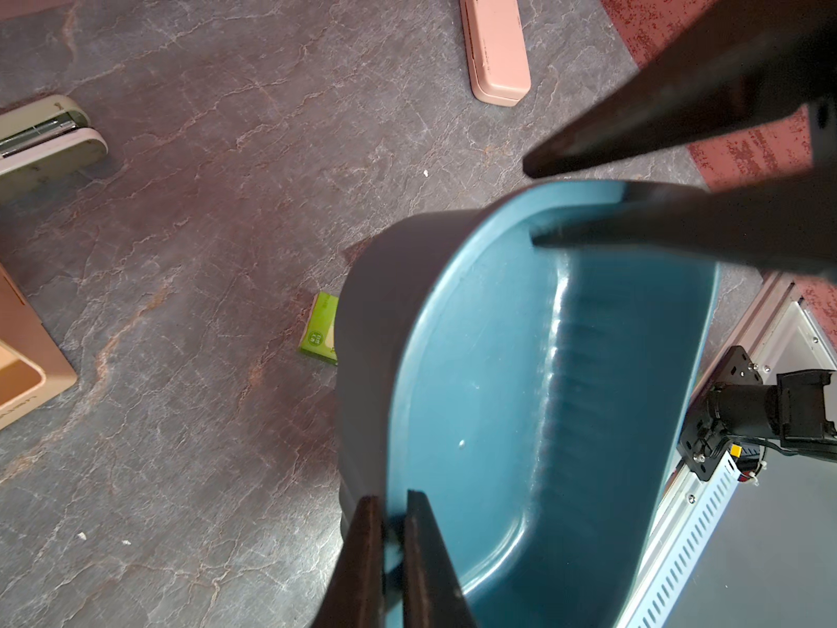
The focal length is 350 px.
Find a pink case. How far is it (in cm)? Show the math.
Location: (485, 27)
Endpoints: (467, 56), (525, 47)
Span in pixels = sqrt((525 - 467)^2 + (56 - 47)^2) = 59 px
Physical span: about 7.6 cm
Depth = focal length * physical span / span in pixels = 350 * 7.6 / 59 = 45.1 cm
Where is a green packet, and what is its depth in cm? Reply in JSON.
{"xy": [317, 338], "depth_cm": 30.7}
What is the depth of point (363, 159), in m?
0.380
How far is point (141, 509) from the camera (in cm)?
27.1
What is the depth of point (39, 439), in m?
0.258
